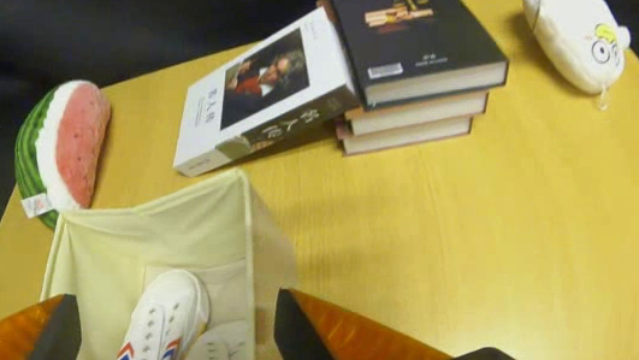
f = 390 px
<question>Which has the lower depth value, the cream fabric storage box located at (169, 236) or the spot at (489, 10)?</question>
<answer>Closer: the cream fabric storage box located at (169, 236)</answer>
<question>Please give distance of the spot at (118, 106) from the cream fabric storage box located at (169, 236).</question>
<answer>About 51.5 cm, straight-line.</answer>
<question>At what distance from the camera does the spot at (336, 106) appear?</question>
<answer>That's 43.7 cm.</answer>
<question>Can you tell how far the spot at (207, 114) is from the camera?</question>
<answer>I'd say 53.9 cm.</answer>
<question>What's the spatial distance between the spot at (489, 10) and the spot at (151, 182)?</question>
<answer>Roughly 69.3 cm in a straight line.</answer>
